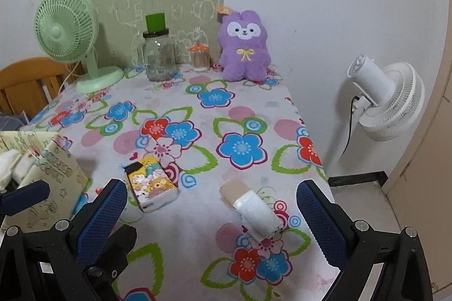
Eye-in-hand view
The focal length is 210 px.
**To pick up the purple plush, how wide is it across?**
about 12.6 cm

**what is distance between the white floor fan at (382, 97) and the cartoon-printed packet at (151, 188)**
about 65.9 cm

**Estimate depth: the cartoon-printed packet.**
about 23.8 cm

**Looking at this photo, what's the depth of the purple plush?**
about 49.7 cm

